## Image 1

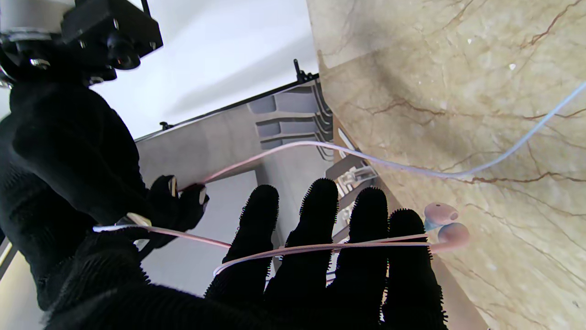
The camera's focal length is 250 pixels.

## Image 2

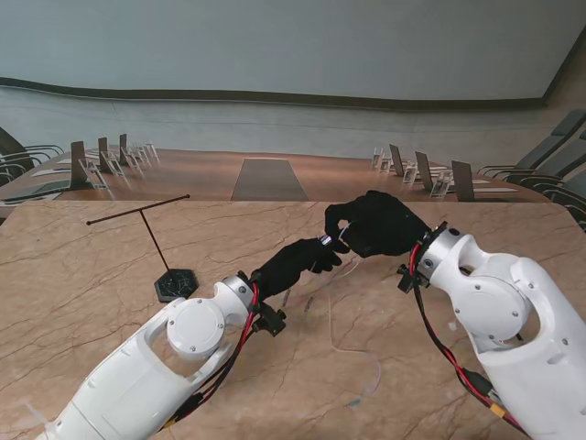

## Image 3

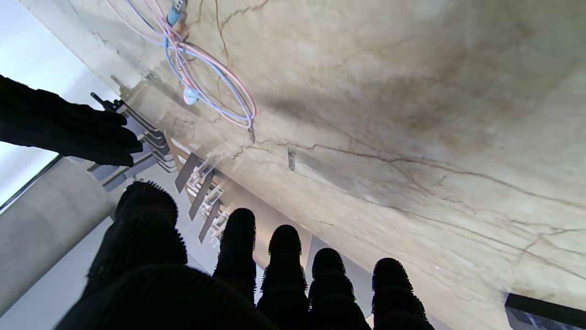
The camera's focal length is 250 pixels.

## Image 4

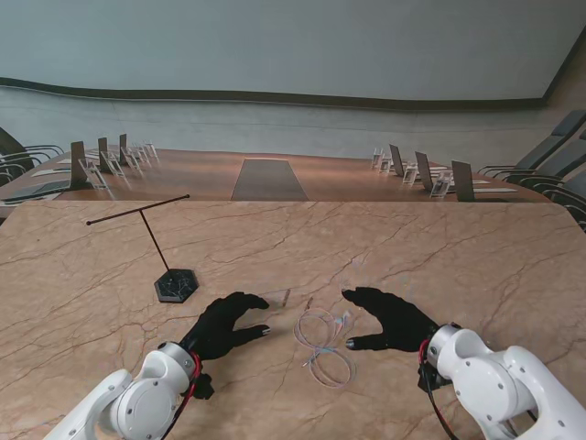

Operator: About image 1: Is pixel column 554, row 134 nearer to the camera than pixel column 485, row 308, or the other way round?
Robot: pixel column 554, row 134
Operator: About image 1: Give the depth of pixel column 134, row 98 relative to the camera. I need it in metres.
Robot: approx. 1.477 m
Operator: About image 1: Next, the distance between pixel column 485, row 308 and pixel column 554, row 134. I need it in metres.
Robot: approx. 0.292 m
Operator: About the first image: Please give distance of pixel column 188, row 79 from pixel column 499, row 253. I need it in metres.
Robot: approx. 1.572 m
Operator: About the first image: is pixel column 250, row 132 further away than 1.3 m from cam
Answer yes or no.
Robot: no
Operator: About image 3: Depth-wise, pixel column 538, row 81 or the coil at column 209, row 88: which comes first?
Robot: pixel column 538, row 81
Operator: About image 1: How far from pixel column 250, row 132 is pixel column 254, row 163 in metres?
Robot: approx. 0.177 m
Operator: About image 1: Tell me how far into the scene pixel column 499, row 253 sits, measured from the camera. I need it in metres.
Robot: approx. 0.292 m
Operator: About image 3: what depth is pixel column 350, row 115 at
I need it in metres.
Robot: approx. 0.142 m
